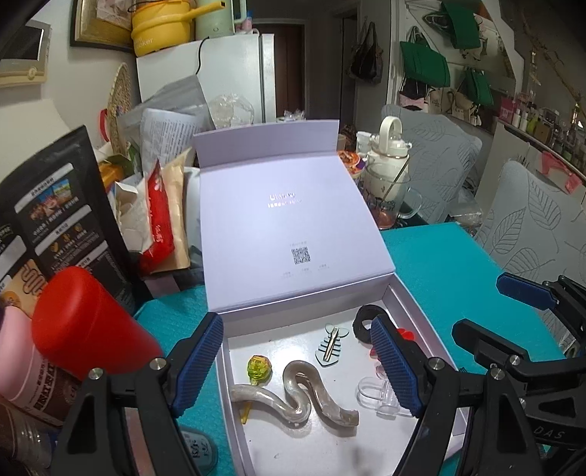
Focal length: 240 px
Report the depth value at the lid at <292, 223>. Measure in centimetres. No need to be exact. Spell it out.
Twenty-nine centimetres.
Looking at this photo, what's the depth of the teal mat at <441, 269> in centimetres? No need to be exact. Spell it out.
Thirty-three centimetres.
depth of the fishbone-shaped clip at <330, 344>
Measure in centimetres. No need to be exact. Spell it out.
Twenty-five centimetres.
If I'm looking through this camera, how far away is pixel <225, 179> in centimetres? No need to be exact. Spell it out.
Thirty-two centimetres.
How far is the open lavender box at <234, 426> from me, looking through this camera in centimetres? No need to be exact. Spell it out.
Fifteen centimetres.
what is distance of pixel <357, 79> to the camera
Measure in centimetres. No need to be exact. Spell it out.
One hundred seventy-four centimetres.
